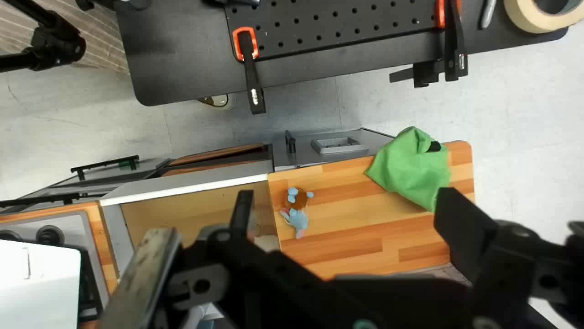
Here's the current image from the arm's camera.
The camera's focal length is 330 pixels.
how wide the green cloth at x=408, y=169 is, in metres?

Around 0.131 m, I'd say.

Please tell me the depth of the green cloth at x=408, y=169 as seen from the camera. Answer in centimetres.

Roughly 59.7 cm.

